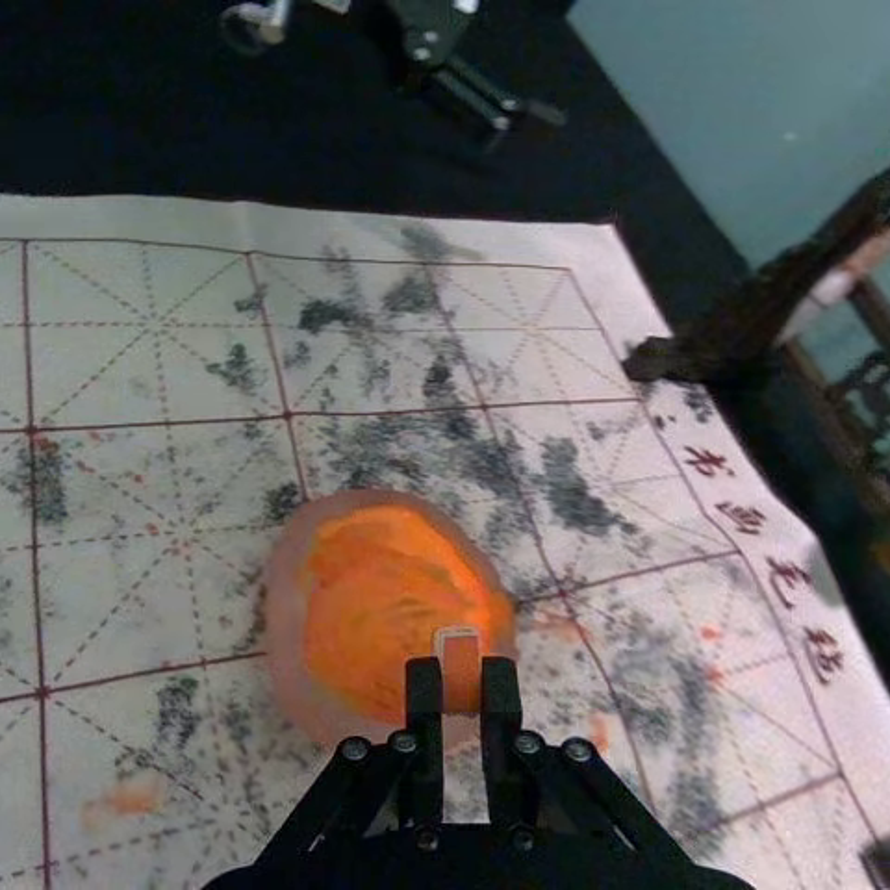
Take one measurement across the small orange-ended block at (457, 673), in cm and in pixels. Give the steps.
True size ≈ 1.8 cm
Opposite edges: (457, 627), (457, 714)
Size in the image = 714 − 627 = 87 px
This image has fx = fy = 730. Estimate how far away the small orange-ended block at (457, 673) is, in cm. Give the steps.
Depth = focal length × true size / size in the image = 730 × 1.8 / 87 = 15.1 cm
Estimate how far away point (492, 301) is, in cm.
40.4
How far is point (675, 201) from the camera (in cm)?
53.3
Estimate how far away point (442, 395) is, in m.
0.352
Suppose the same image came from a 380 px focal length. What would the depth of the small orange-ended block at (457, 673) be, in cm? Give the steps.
Depth = focal length × true size / size in the image = 380 × 1.8 / 87 = 7.9 cm
